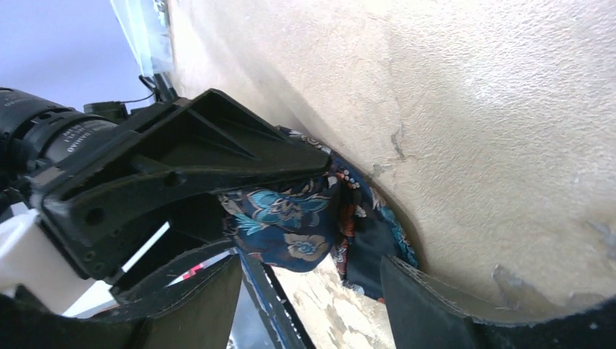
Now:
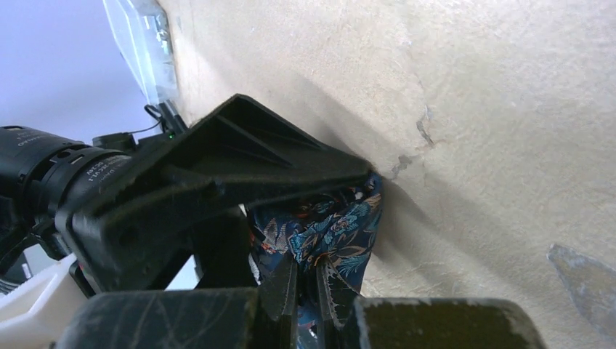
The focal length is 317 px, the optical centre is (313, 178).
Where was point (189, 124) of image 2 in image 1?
[181, 98]
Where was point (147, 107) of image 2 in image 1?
[141, 77]
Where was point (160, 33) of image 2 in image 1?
[158, 3]
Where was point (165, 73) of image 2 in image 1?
[161, 44]
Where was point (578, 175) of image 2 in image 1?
[523, 207]
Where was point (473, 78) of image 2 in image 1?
[443, 103]
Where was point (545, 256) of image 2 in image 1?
[490, 274]
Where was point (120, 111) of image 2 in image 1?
[115, 77]
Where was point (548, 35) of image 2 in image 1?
[509, 77]
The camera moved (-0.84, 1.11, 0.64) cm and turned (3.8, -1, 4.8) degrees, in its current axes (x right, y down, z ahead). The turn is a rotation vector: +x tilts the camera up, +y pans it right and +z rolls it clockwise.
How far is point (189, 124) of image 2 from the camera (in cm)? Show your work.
In image 1: (181, 98)
Lens distortion: small
Without the rotation = (181, 98) rotated by (-3.8, 1, -4.8) degrees = (184, 131)
Parallax in y = 131 − 124 = 7 px, too small to triangulate
Estimated depth ≈ 51.2 cm
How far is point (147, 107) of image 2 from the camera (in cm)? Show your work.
In image 1: (141, 77)
Lens distortion: small
Without the rotation = (141, 77) rotated by (-3.8, 1, -4.8) degrees = (144, 115)
Parallax in y = 115 − 107 = 8 px, too small to triangulate
Estimated depth ≈ 59.4 cm
